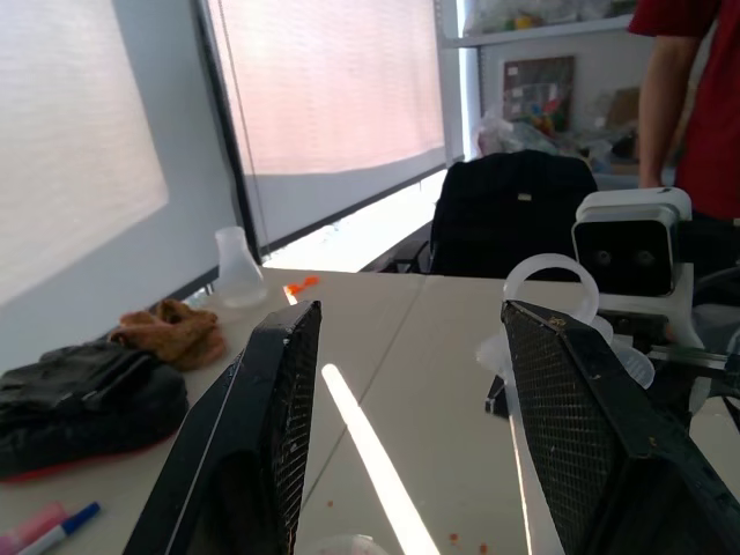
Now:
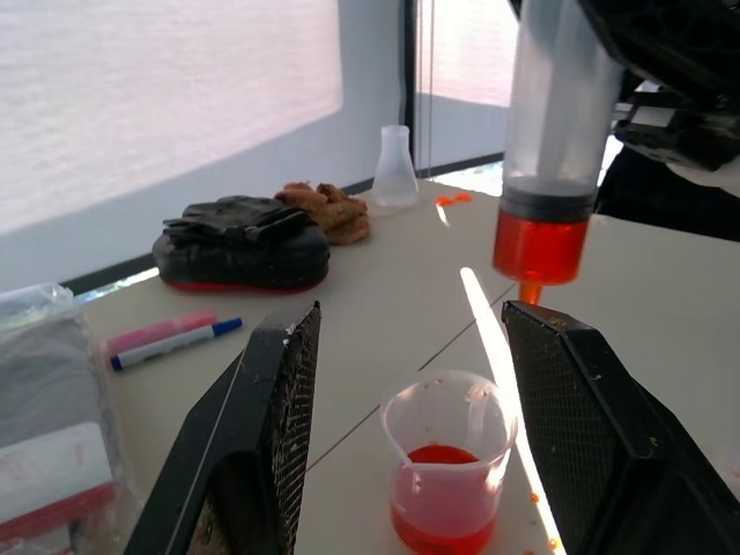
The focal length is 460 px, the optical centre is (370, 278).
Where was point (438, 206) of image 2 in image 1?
[289, 295]
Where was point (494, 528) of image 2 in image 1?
out of view
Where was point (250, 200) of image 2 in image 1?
[81, 351]
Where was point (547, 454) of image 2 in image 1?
on the gripper
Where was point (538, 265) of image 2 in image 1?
moved
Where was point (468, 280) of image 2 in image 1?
[332, 379]
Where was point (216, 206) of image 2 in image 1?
[41, 368]
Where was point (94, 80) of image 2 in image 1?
out of view
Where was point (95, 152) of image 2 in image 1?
out of view
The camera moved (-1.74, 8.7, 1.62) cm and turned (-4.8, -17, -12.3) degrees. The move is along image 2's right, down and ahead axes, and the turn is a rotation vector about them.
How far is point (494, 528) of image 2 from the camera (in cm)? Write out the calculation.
In image 1: out of view, so can't triangulate
Estimated depth ≈ 28.5 cm
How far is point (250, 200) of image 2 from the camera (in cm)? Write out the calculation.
In image 1: (81, 351)
Lens distortion: small
With the camera's turn undone = (81, 351) rotated by (4.8, 17, 12.3) degrees = (242, 264)
Disparity in y = 264 - 200 = 64 px
Pixels from centre = 264 - 278 = -14 px
Depth = (focal length · move down - pixels from centre · move ahead) / disparity = (460 · 8.7 - (-14) · 1.62) / 64 = (4002 - (-22.68)) / 64 = 4024.68 / 64 = 62.9 cm
